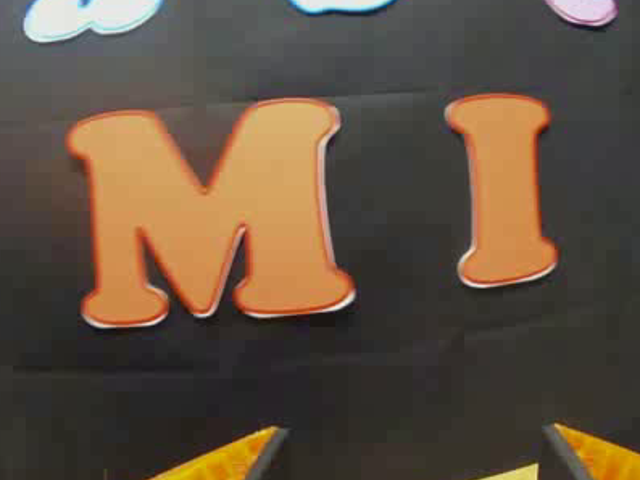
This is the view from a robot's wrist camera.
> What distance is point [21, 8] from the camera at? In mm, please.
701 mm.
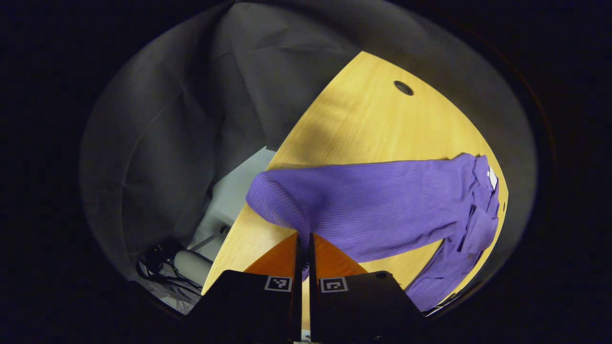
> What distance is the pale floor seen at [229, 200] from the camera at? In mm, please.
745 mm.
